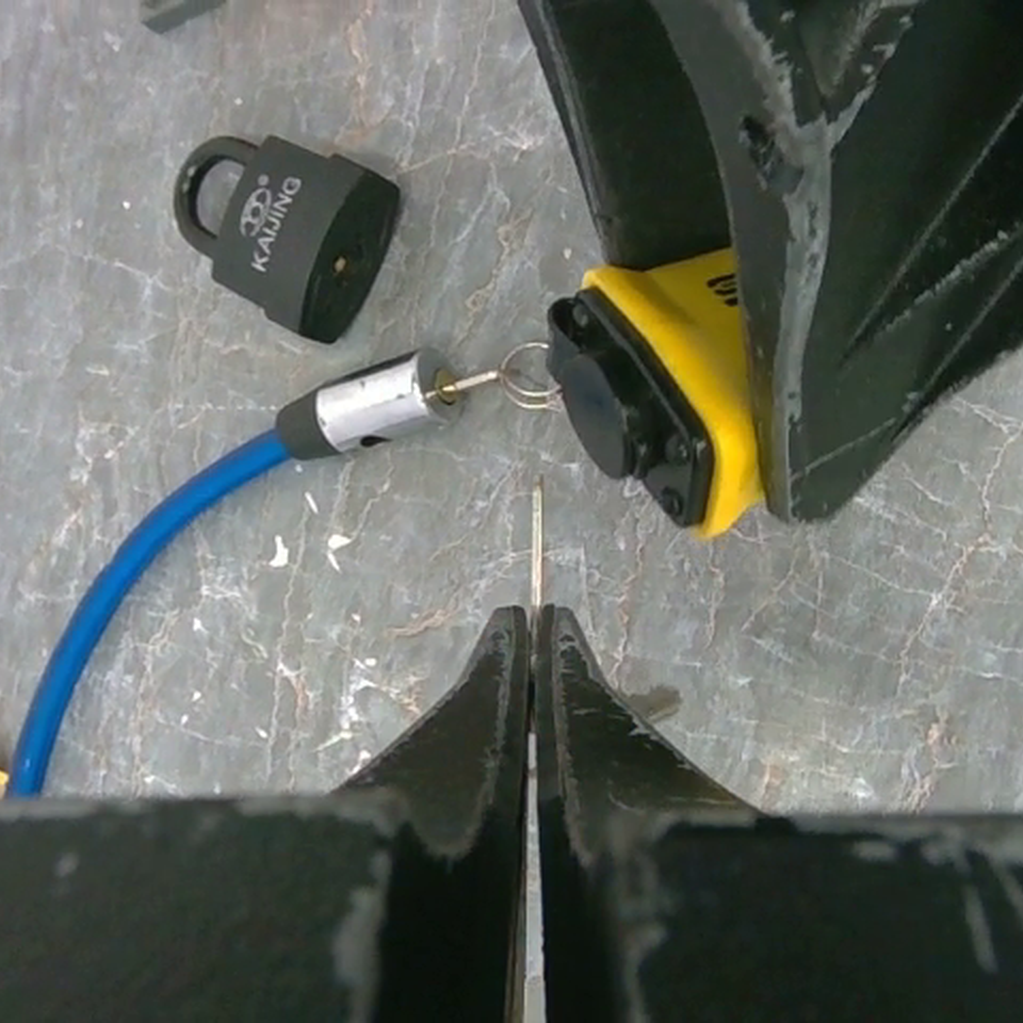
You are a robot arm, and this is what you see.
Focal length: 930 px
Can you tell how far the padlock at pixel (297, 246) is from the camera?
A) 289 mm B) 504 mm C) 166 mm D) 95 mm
A
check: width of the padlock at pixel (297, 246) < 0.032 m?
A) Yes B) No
B
